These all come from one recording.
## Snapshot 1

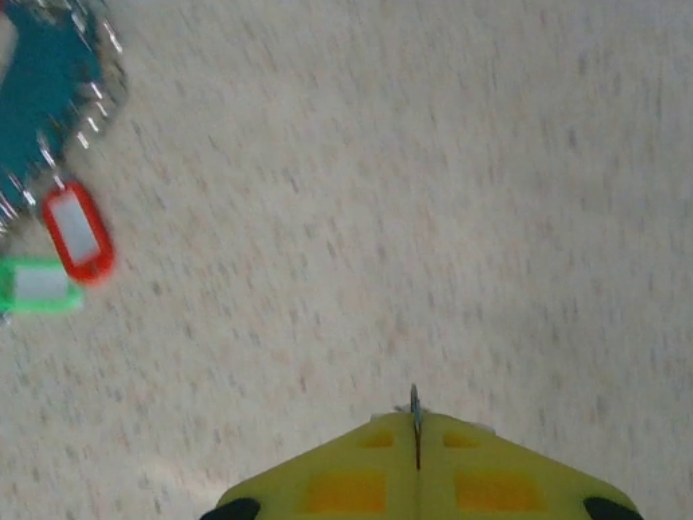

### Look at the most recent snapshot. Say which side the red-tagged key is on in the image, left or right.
left

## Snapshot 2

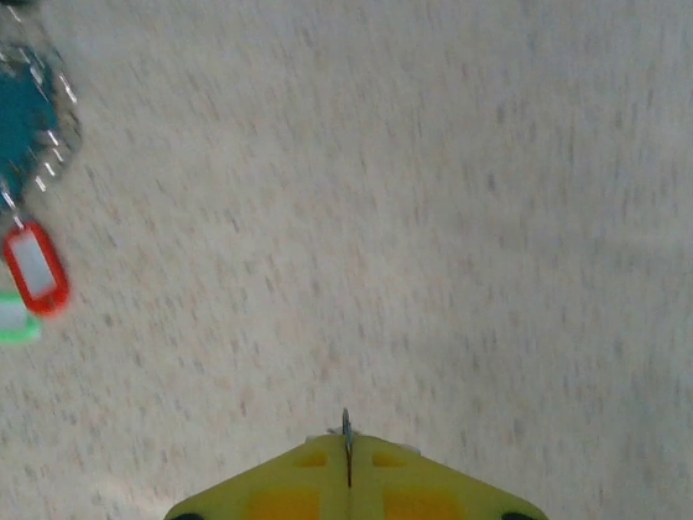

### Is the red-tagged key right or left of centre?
left

